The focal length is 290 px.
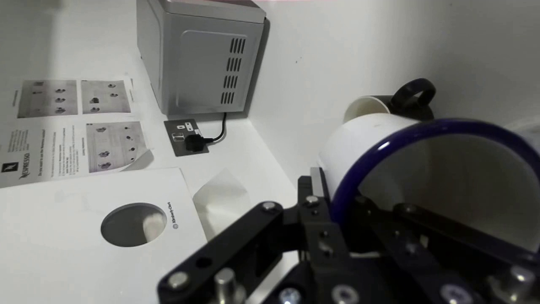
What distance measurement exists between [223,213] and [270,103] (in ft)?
1.17

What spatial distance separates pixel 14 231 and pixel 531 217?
49.0 cm

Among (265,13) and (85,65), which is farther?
(85,65)

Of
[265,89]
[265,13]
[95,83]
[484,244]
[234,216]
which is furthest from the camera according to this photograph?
[95,83]

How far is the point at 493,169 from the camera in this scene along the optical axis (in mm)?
148

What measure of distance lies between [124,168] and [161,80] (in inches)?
9.13

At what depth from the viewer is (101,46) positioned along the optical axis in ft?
3.31

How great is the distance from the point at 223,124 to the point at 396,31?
52.2 centimetres

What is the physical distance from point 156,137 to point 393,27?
22.75 inches

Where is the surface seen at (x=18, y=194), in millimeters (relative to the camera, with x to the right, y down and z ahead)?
(-335, 58, 392)

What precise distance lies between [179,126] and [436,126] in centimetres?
73.7

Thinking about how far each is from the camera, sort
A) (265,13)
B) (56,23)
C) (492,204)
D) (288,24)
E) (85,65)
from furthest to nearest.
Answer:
(56,23) > (85,65) > (265,13) > (288,24) > (492,204)

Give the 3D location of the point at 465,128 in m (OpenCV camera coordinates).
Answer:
(0.081, -0.009, 0.117)

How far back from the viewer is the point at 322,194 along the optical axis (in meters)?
0.14

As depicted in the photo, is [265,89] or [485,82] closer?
[485,82]

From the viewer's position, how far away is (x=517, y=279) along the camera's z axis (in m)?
0.08

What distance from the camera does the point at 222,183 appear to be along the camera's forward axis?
50.8 cm

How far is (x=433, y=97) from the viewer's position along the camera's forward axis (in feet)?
1.21

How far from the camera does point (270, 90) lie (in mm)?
759

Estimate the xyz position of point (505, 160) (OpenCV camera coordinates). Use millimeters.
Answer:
(113, 4, 137)

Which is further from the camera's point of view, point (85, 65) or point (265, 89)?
point (85, 65)

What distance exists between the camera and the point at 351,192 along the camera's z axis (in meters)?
0.13

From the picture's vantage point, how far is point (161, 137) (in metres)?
0.74
